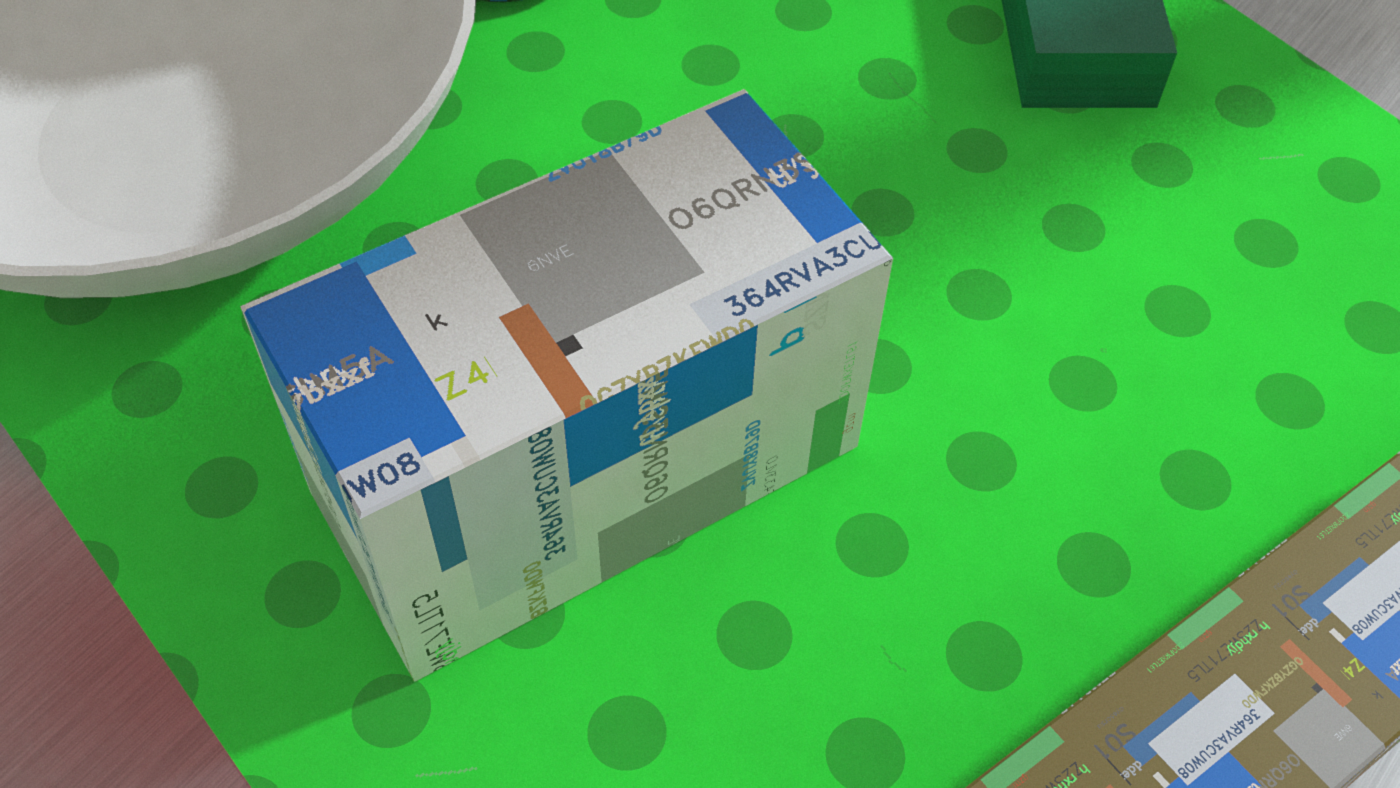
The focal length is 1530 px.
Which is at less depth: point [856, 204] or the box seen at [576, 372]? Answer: The box seen at [576, 372].
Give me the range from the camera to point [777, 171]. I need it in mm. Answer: About 347 millimeters.
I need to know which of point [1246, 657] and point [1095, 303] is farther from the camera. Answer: Point [1095, 303].
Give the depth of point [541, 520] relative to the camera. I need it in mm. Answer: About 335 millimeters.
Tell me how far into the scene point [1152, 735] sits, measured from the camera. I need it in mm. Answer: About 315 millimeters.
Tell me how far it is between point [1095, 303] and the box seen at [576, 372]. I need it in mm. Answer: About 176 millimeters.
